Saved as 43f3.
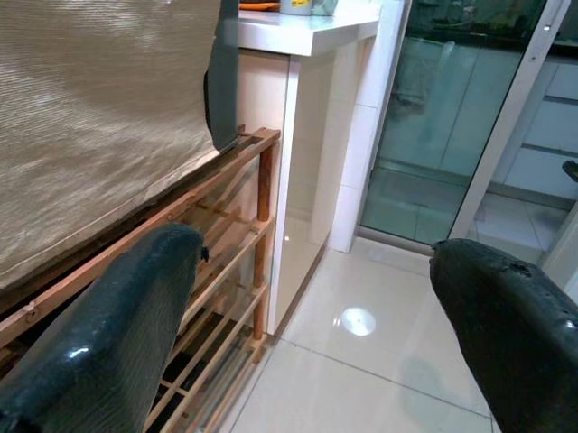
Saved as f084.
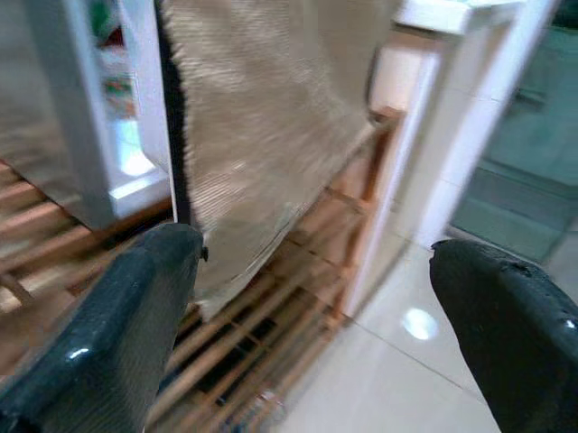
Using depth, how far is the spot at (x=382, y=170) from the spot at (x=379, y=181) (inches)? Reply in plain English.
The spot at (x=382, y=170) and the spot at (x=379, y=181) sit about 1.0 inches from each other.
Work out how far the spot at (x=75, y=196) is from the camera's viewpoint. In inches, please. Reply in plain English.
The distance from the camera to the spot at (x=75, y=196) is 11.6 inches.
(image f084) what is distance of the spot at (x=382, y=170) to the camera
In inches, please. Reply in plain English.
Measured from the camera, the spot at (x=382, y=170) is 27.6 inches away.
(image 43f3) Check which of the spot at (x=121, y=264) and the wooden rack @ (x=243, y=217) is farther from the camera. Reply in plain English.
As for the spot at (x=121, y=264) and the wooden rack @ (x=243, y=217), the farther away is the wooden rack @ (x=243, y=217).
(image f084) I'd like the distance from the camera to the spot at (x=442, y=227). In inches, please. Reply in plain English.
The depth of the spot at (x=442, y=227) is 47.5 inches.
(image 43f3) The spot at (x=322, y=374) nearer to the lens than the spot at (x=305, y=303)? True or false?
True.
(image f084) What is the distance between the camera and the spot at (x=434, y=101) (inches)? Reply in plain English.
The camera's distance to the spot at (x=434, y=101) comes out to 28.1 inches.
